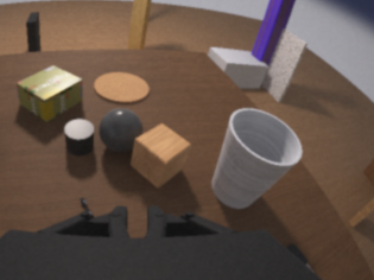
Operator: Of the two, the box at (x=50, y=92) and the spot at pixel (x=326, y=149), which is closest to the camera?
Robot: The box at (x=50, y=92).
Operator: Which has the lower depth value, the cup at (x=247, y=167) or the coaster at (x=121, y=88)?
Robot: The cup.
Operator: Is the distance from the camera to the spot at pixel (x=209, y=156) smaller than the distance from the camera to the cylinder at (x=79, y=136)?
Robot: No.
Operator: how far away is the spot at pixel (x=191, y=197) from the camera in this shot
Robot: 11.9 inches.
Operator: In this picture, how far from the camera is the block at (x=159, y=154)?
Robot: 10.8 inches.
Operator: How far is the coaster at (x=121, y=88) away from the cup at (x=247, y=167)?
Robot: 10.9 inches.
